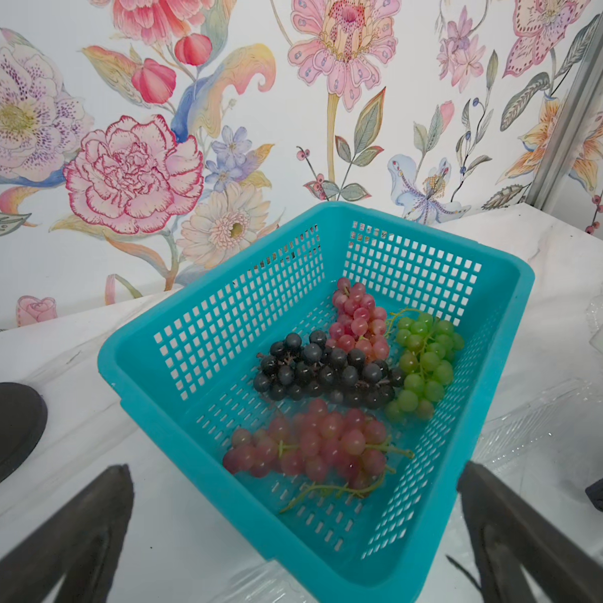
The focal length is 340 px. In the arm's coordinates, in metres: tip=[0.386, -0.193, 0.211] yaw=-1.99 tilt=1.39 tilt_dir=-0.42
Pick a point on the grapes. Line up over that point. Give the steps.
Grapes: pixel (340, 376)
Spot straight below the gripper: (296, 593)
Gap right in the picture ≈ 0.044 m
Gap up in the picture ≈ 0.176 m
Picture right, in the arm's axes = (cos(yaw), sin(yaw)) = (cos(-1.99), sin(-1.99)) = (-0.407, -0.913)
Picture up, in the arm's axes = (-sin(yaw), cos(yaw)) = (0.913, -0.407)
Move = gap right × picture right + gap up × picture up = 0.044 × (-0.407, -0.913) + 0.176 × (0.913, -0.407) = (0.143, -0.112) m
Goal = tip + move = (0.386, -0.193) + (0.143, -0.112) = (0.529, -0.305) m
Distance to move = √(0.143² + (-0.112)²) = 0.182 m
Lined up already (within 0.02 m)? 0.182 ≥ 0.02, so no
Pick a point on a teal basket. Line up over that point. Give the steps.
Teal basket: pixel (236, 313)
Spot straight below the gripper: (296, 593)
Gap right in the picture ≈ -0.064 m
Gap up in the picture ≈ 0.233 m
Picture right, in the arm's axes = (cos(yaw), sin(yaw)) = (cos(-1.99), sin(-1.99)) = (-0.407, -0.913)
Picture up, in the arm's axes = (-sin(yaw), cos(yaw)) = (0.913, -0.407)
Move = gap right × picture right + gap up × picture up = -0.064 × (-0.407, -0.913) + 0.233 × (0.913, -0.407) = (0.239, -0.036) m
Goal = tip + move = (0.386, -0.193) + (0.239, -0.036) = (0.625, -0.229) m
Distance to move = √(0.239² + (-0.036)²) = 0.242 m
Lined up already (within 0.02 m)? 0.242 ≥ 0.02, so no
